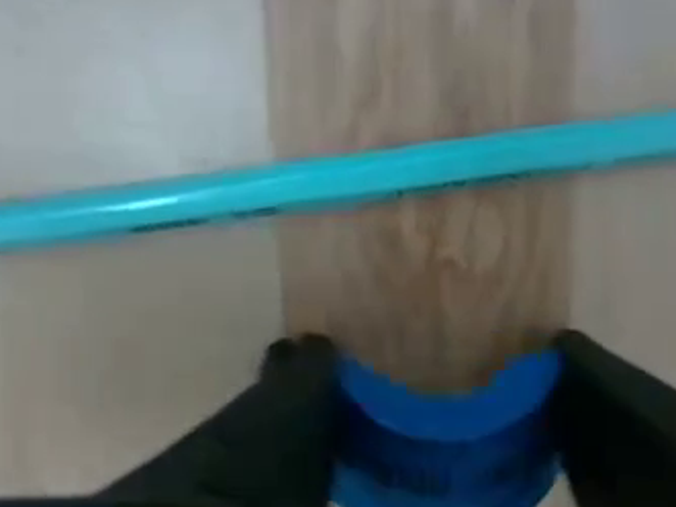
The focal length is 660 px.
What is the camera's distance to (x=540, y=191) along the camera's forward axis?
0.301 ft

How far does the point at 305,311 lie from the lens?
0.322ft

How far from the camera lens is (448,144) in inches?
3.46

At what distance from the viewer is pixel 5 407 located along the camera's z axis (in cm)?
10.5

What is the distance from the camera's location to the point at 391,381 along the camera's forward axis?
0.328ft

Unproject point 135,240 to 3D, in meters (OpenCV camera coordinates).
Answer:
(-0.029, -0.002, 0.097)

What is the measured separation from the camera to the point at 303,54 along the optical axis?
0.293ft

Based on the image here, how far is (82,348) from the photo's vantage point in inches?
4.01

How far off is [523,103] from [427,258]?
25mm

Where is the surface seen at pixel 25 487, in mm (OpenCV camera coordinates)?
(-50, 37, 108)

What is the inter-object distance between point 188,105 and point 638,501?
0.076 meters

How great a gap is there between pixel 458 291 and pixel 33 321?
0.063 metres

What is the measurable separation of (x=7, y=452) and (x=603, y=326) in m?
0.094

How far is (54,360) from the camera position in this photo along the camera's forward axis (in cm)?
10.3

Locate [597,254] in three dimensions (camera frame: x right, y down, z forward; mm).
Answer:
(38, 0, 94)

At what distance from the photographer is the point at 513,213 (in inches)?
3.65

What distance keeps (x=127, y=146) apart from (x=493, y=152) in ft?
0.165
